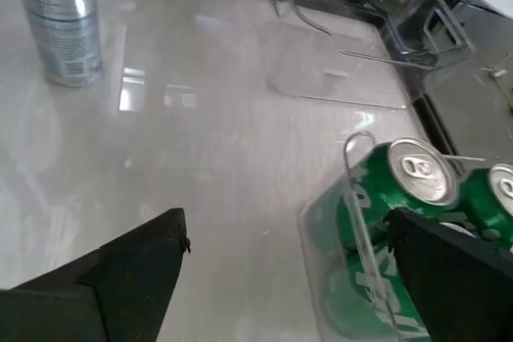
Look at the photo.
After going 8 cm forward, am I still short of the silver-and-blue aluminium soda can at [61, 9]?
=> yes
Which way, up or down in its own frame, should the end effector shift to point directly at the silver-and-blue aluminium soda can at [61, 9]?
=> up
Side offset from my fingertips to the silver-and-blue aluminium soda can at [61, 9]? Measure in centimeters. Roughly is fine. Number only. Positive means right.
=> -17
